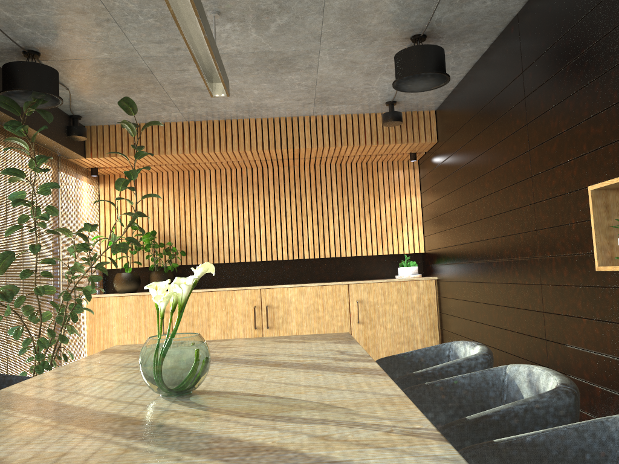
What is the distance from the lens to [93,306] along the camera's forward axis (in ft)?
24.2

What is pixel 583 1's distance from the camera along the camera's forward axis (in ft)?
11.5

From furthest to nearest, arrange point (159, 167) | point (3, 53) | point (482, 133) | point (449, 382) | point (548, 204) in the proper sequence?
1. point (159, 167)
2. point (482, 133)
3. point (3, 53)
4. point (548, 204)
5. point (449, 382)

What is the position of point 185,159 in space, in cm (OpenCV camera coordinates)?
(-170, -99, 738)

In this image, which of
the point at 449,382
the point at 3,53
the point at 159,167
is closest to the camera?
the point at 449,382

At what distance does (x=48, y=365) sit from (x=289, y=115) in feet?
13.4

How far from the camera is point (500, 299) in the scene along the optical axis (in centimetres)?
520

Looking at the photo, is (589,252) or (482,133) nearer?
(589,252)

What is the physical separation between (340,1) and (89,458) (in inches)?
146

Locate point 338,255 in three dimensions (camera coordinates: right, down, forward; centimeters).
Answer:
(43, 35, 811)

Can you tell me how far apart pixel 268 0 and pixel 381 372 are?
2973mm

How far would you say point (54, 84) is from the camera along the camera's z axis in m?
4.72

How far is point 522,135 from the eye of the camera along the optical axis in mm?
4518

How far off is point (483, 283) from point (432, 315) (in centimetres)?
191

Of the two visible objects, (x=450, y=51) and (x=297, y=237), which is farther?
(x=297, y=237)

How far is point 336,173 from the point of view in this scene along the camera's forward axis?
8408 millimetres

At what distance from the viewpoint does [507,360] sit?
16.7ft

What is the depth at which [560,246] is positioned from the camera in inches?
156

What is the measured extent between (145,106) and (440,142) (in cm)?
373

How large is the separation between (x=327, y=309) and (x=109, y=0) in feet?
15.7

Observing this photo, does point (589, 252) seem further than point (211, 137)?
No

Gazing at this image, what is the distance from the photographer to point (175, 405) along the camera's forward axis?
6.68 feet

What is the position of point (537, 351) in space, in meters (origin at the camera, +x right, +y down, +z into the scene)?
(1.89, 0.99, 4.44)
